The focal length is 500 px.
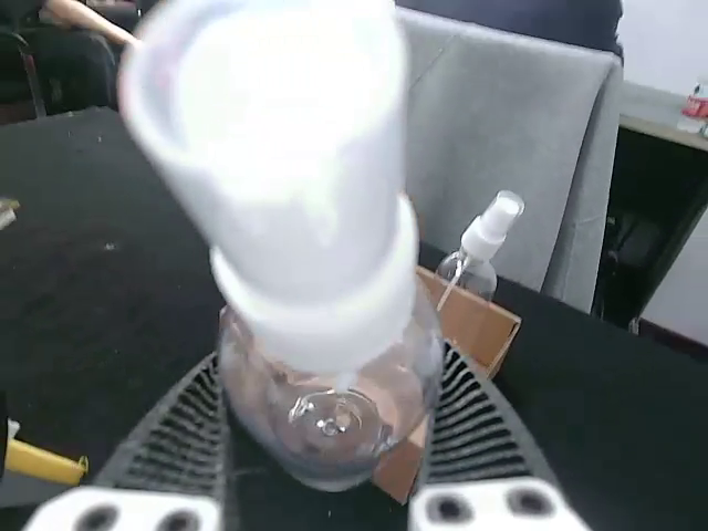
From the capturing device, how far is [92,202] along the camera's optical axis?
19.44 inches

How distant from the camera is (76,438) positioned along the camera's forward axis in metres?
0.29

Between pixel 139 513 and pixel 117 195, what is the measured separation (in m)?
0.49

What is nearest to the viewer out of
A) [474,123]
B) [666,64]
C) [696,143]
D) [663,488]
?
[663,488]

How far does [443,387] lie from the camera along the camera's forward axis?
10.5 centimetres

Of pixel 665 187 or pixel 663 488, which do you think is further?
pixel 665 187

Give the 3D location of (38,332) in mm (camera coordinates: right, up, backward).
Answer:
(-214, -51, -349)

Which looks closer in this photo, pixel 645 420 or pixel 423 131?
pixel 645 420

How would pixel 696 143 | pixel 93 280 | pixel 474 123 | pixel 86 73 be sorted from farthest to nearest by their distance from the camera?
pixel 86 73
pixel 696 143
pixel 474 123
pixel 93 280

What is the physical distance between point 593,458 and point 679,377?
128mm

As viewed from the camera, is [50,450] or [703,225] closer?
[50,450]

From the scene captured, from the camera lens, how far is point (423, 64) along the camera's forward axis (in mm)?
612

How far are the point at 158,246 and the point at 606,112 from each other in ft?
1.62

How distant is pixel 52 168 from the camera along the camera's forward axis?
0.54m

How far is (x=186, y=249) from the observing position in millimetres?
452

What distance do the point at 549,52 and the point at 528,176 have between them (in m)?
0.14

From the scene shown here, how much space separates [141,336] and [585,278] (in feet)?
1.82

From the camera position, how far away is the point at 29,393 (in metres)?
0.31

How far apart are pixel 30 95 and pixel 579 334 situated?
5.080 ft

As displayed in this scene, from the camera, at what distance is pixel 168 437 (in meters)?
0.09

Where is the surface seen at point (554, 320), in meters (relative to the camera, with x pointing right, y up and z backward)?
(0.175, -0.052, -0.426)

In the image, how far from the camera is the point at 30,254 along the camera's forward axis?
16.48 inches

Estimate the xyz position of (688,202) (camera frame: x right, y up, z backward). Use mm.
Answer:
(769, 126, -1138)
